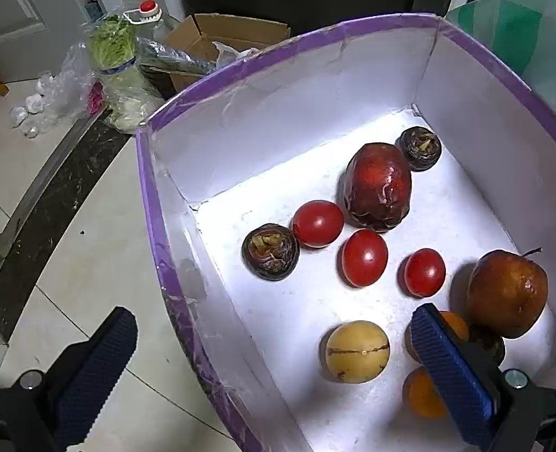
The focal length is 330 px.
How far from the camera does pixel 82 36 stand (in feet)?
2.309

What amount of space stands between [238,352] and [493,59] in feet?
0.838

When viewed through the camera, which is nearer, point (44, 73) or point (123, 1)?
point (123, 1)

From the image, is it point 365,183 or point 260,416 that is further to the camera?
point 365,183

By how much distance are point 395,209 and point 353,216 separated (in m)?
0.031

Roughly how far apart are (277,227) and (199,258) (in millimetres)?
61

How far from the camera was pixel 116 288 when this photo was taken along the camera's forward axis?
2.274ft

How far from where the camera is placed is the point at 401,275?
0.237m

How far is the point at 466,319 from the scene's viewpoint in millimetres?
220

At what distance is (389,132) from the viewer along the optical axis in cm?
28.1

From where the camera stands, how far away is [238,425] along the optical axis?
111 millimetres

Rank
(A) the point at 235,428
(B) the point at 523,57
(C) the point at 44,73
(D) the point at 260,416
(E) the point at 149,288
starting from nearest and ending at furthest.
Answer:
(A) the point at 235,428 < (D) the point at 260,416 < (B) the point at 523,57 < (E) the point at 149,288 < (C) the point at 44,73

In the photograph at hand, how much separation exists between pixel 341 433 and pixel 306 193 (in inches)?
7.35

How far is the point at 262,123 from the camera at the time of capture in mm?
227

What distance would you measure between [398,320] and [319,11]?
604 mm

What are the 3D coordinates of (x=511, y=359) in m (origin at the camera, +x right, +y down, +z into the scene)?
(0.188, 0.109, 0.202)

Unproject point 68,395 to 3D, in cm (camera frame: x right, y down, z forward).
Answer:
(-5.0, 4.1, 5.9)

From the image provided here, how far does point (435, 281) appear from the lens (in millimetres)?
212

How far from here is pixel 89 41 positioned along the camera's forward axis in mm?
671

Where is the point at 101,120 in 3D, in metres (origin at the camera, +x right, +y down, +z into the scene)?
(-0.534, -0.317, 0.859)

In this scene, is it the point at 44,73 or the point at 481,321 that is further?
the point at 44,73

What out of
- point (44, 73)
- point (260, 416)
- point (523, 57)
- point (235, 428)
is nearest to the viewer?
point (235, 428)

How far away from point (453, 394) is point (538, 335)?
22.3 cm
